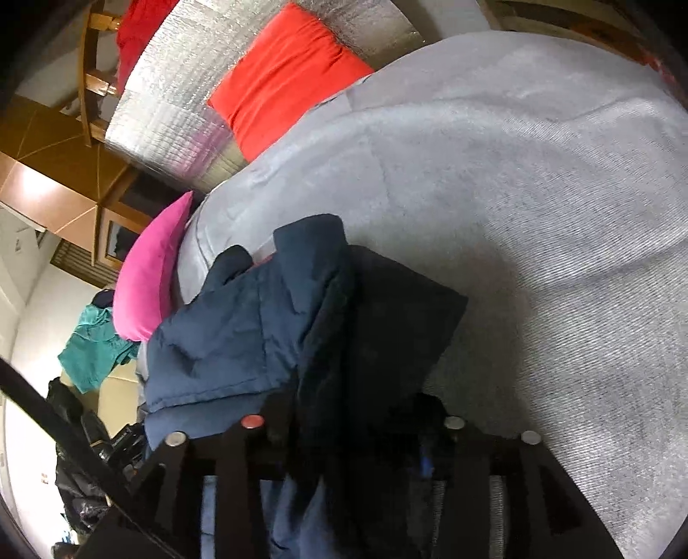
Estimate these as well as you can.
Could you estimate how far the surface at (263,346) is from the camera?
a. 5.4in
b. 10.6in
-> a
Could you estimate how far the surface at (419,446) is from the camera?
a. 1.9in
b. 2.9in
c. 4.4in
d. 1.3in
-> b
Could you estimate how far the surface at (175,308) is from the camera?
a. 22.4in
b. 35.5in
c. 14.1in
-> a
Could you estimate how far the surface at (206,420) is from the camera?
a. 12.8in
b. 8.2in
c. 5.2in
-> c
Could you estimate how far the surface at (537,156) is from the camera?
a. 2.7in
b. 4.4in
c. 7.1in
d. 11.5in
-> b
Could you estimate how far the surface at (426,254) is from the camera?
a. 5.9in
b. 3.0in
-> a
